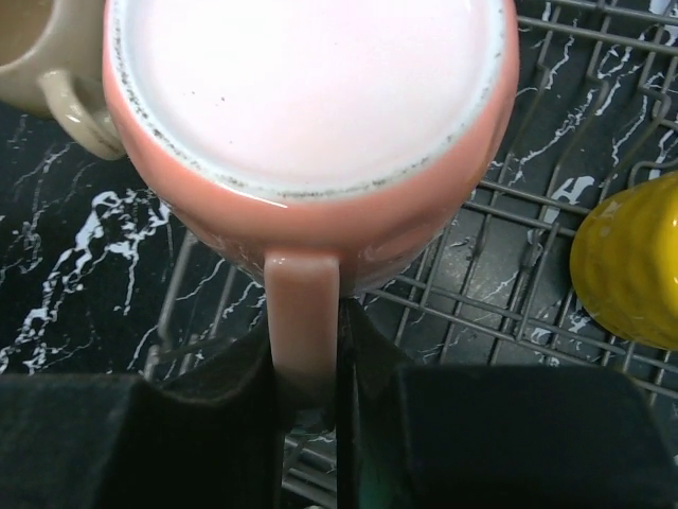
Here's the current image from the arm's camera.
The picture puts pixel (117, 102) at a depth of 7 cm.
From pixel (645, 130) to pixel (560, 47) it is 7 cm.
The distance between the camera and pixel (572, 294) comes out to 24 cm.
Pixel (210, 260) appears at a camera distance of 29 cm.
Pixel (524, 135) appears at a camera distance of 25 cm.
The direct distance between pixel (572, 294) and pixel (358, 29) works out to 23 cm.
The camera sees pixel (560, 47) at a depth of 25 cm.
